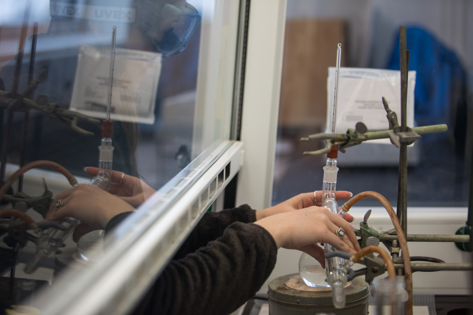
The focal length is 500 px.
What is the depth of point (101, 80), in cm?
123.1
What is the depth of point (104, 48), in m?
1.245
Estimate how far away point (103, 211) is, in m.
0.702
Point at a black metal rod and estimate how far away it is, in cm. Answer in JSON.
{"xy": [404, 129], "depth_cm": 75.5}
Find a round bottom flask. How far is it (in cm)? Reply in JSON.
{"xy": [312, 271], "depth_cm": 89.9}
